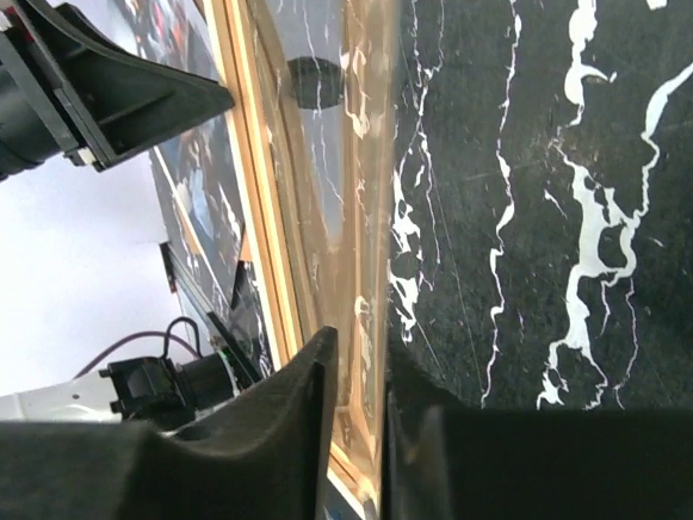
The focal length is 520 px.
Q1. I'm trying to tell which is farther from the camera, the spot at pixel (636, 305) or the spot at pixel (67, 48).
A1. The spot at pixel (67, 48)

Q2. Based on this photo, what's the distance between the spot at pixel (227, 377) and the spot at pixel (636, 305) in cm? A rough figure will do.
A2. Approx. 55 cm

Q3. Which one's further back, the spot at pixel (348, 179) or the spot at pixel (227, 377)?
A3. The spot at pixel (227, 377)

